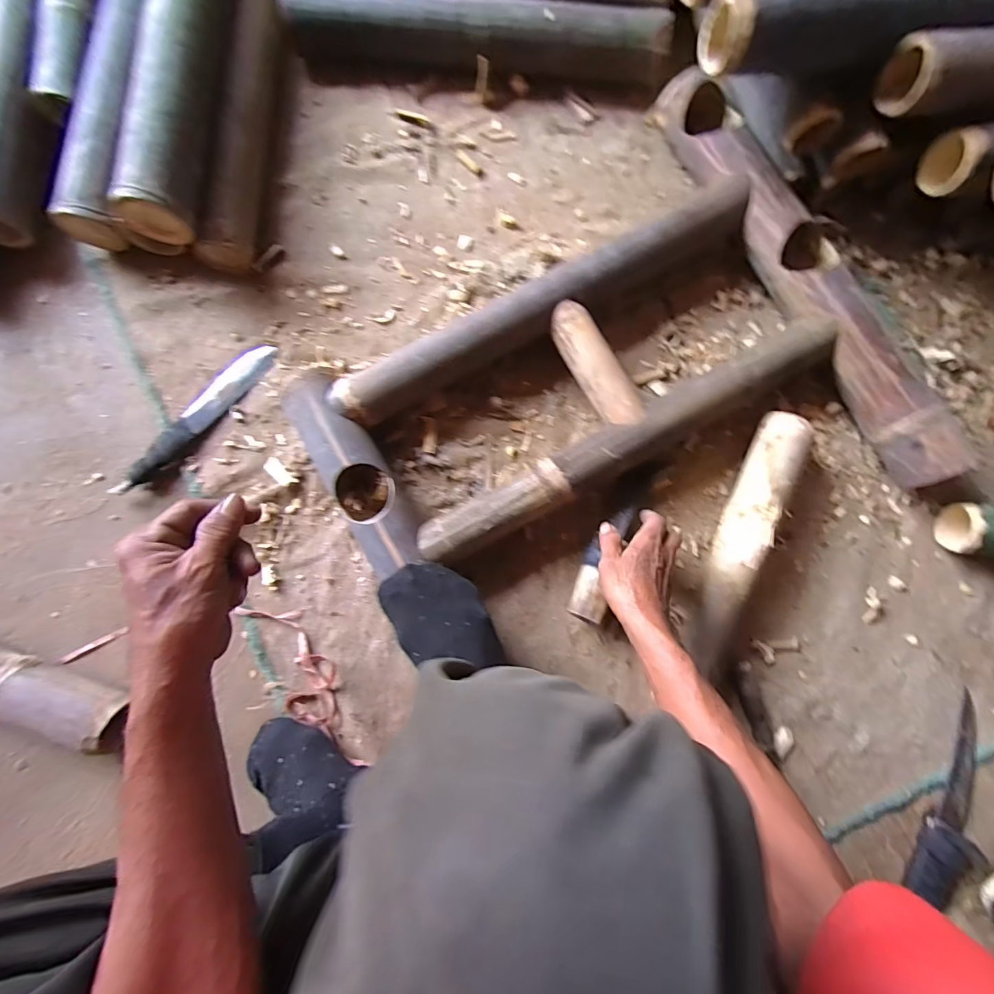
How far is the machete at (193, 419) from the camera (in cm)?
63.0
